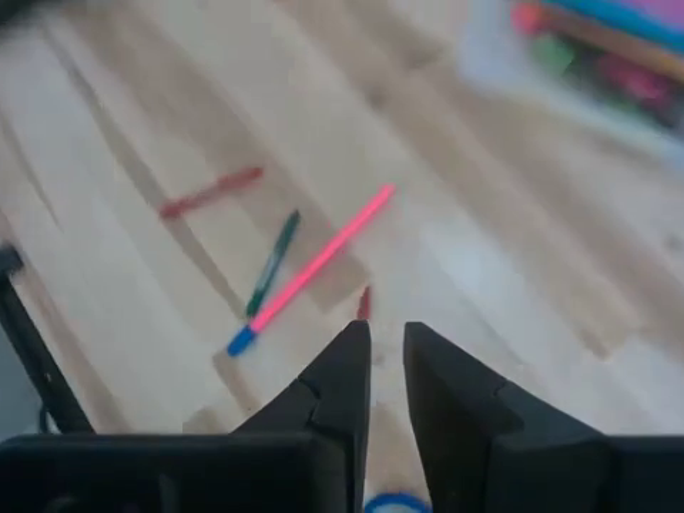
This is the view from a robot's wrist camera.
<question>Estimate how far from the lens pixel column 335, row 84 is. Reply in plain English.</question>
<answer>Pixel column 335, row 84 appears at a camera distance of 15.3 in.</answer>
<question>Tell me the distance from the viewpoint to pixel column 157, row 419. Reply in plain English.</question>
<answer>By my estimate, pixel column 157, row 419 is 13.2 in from the camera.</answer>
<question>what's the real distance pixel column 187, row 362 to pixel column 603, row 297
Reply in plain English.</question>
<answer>The estimated distance from pixel column 603, row 297 to pixel column 187, row 362 is 12.1 in.</answer>
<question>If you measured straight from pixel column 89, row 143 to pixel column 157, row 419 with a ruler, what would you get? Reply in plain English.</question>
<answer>The distance separating pixel column 89, row 143 and pixel column 157, row 419 is roughly 9.4 in.</answer>
